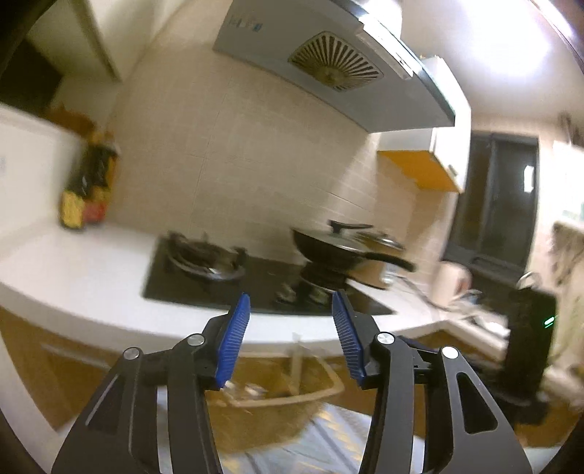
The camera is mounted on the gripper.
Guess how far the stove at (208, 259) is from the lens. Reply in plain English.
Around 53.7 centimeters.
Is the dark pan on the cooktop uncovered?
No, it has a lid on.
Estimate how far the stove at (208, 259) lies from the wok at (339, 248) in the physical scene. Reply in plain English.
That's roughly 36.9 centimeters.
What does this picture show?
It shows a gripper with blue-tipped jaws in front of an open drawer in a kitchen, with a black cooktop and a range hood beyond.
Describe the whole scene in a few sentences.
A kitchen with a white countertop and a black cooktop is seen from a gripper camera, with a dark lidded pan on the right burner and a grey range hood above. Below the counter is an open drawer with a wood-toned front, and bottles stand on the counter at the left. The gripper's dark jaws with blue tips reach up from the bottom of the frame.
